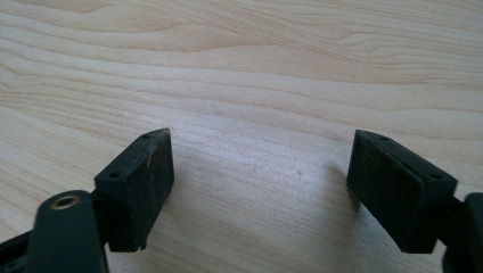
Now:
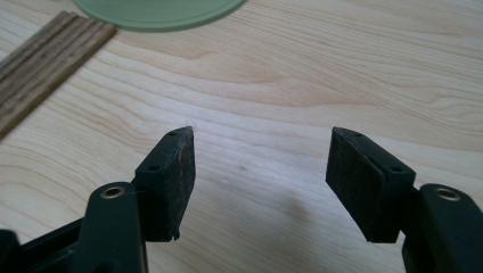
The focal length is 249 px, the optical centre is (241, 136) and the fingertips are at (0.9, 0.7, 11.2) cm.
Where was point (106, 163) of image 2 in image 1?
out of view
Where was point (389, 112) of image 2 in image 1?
[292, 50]
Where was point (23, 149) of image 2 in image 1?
out of view
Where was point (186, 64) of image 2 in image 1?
[77, 17]
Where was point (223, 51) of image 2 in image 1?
[121, 3]
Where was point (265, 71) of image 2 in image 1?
[163, 19]
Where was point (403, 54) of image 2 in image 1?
out of view
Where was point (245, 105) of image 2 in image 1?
[134, 53]
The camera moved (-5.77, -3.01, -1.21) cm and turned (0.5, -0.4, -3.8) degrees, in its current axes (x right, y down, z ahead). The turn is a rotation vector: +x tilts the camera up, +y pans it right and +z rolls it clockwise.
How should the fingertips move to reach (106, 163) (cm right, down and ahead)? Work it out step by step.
Same point in image 1: out of view, so can't triangulate
Depth by eye ≈ 12.9 cm
Right of the camera = (x - centre x) * depth / focal length = (106 - 241) * 12.9 / 249 = -7.0 cm
Down from the camera = (y - centre y) * depth / focal length = (163 - 136) * 12.9 / 249 = 1.4 cm
From the fingertips = (right, down, depth) - fingertips = (-7.0, 1.4, 12.9) - (0.9, 0.7, 11.2) = (-7.9, 0.7, 1.7) cm
If I closed now, would that point be between the fingertips? no
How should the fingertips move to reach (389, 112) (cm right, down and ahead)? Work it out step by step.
Same point in image 1: (292, 50)
Lens distortion: small
With the camera's turn undone = (292, 50) rotated by (-0.5, 0.4, 3.8) degrees = (299, 56)
Shift in x = 299 - 389 = -90 px
Pixels from centre = 299 - 241 = 58 px
Depth = (focal length * move right - pixels from centre * move ahead) / shift = (249 * (-5.77) - 58 * (-1.21)) / (-90) = (-1436.73 - (-70.18)) / (-90) = -1366.55 / (-90) = 15.2 cm
Right of the camera = (x - centre x) * depth / focal length = (389 - 241) * 15.2 / 249 = 9.0 cm
Down from the camera = (y - centre y) * depth / focal length = (112 - 136) * 15.2 / 249 = -1.5 cm
From the fingertips = (right, down, depth) - fingertips = (9.0, -1.5, 15.2) - (0.9, 0.7, 11.2) = (8.1, -2.2, 4.0) cm
If I closed now, would that point be between the fingertips? no
